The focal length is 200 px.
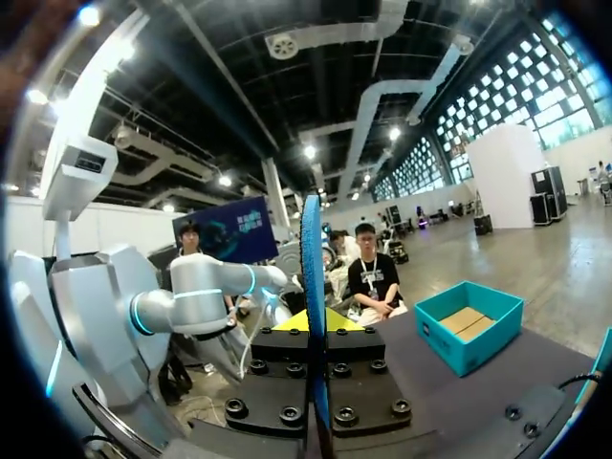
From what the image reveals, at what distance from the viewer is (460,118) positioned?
15.722 feet

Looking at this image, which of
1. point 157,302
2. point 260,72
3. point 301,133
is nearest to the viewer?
point 157,302

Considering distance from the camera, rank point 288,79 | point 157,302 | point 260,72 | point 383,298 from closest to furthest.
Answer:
1. point 157,302
2. point 383,298
3. point 260,72
4. point 288,79

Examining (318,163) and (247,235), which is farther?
(318,163)

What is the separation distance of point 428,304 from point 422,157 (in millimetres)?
7828

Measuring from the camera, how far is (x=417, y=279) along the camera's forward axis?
3301 mm

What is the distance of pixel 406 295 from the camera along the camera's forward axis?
2871mm

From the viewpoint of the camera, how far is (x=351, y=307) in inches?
113.63

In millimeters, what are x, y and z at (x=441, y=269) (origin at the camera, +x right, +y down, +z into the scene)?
(2304, 642, 3275)

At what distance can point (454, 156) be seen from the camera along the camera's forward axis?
583.4 cm

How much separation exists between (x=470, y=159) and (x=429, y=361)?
20.353 ft

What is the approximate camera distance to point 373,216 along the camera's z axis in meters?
6.904

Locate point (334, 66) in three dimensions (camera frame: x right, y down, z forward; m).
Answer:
(0.342, -3.894, 3.431)

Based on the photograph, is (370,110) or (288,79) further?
(370,110)

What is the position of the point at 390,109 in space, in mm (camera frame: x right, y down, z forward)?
(2379, -4199, 5479)

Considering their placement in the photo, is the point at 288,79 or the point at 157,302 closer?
the point at 157,302

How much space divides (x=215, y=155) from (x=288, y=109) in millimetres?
2630

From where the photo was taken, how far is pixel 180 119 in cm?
330.6

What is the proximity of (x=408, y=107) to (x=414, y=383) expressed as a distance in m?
7.173

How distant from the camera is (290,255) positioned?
10.946 ft

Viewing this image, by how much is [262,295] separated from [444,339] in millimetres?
666

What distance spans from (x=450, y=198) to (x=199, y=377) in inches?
339.33

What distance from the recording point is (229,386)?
151.5 centimetres
